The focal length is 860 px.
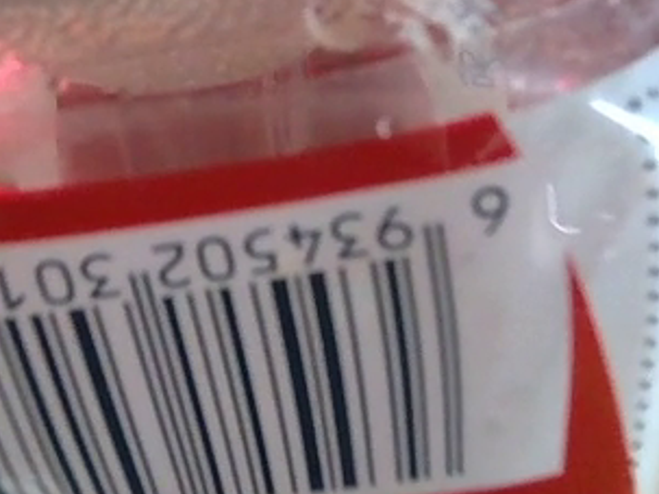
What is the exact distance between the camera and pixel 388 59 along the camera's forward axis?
49 mm

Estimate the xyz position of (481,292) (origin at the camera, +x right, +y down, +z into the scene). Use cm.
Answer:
(0.9, 0.3, 5.2)

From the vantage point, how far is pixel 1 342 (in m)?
0.05

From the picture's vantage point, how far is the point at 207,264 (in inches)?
1.96

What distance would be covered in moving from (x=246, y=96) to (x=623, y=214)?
2.4cm

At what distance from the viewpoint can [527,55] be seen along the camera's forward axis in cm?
5.0

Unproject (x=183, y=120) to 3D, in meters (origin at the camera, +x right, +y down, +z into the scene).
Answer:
(-0.008, -0.007, 0.048)

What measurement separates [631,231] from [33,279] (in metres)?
0.04

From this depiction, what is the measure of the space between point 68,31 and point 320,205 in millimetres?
19

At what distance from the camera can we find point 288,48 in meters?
0.05

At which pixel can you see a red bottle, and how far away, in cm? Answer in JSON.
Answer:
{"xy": [207, 336], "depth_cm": 5.2}

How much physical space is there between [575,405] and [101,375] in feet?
0.10

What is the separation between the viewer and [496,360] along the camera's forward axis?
0.179 feet

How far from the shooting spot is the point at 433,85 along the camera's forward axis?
0.05 m

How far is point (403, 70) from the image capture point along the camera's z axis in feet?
0.16
